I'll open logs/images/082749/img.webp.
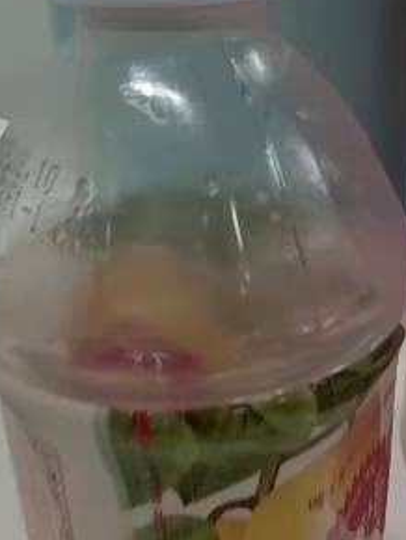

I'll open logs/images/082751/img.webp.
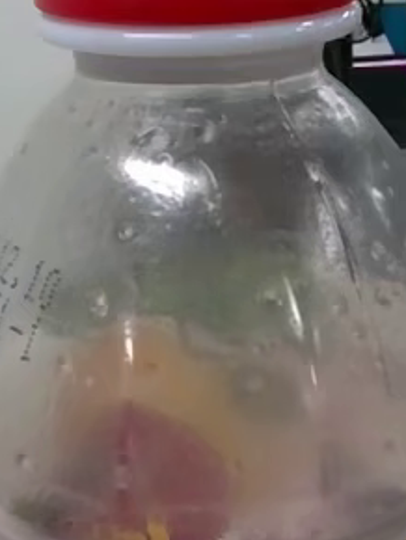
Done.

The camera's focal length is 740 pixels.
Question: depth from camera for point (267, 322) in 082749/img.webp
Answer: 86 millimeters

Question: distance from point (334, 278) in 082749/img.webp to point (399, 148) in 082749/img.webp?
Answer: 187 millimeters

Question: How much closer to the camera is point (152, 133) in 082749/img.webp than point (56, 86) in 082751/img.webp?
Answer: 1543 millimeters

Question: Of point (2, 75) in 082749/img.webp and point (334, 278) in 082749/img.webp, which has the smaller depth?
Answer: Point (334, 278) in 082749/img.webp

